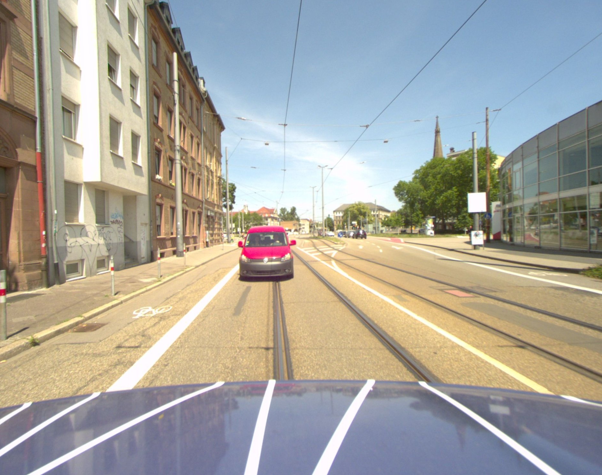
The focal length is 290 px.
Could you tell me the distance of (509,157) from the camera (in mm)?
24994

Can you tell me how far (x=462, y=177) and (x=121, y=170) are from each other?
70.6 m

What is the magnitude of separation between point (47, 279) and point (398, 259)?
612 inches

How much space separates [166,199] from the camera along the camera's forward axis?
1769cm

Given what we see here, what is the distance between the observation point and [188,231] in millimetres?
22315

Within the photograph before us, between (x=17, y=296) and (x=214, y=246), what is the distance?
2471 centimetres

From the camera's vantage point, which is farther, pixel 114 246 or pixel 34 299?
pixel 114 246

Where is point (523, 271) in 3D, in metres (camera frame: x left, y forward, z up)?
(-8.42, 12.26, -1.28)

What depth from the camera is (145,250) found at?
14.7 metres

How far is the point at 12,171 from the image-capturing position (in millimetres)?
6879

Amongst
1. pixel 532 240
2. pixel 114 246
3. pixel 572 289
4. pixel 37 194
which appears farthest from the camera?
pixel 532 240

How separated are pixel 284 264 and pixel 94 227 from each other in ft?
24.5

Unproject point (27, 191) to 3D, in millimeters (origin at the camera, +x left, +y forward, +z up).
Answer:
(7546, 7258, 1253)

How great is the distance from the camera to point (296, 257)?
61.7ft

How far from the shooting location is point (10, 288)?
687 centimetres

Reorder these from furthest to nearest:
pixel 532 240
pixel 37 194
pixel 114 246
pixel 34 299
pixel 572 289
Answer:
1. pixel 532 240
2. pixel 114 246
3. pixel 572 289
4. pixel 37 194
5. pixel 34 299

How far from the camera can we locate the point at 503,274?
36.8ft

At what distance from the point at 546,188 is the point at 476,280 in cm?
1440

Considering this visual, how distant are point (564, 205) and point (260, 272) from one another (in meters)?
20.1

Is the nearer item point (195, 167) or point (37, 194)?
point (37, 194)

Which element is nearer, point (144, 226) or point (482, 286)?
point (482, 286)

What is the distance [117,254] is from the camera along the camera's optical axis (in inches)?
461

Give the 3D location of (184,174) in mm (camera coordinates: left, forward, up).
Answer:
(9175, 21818, 4912)
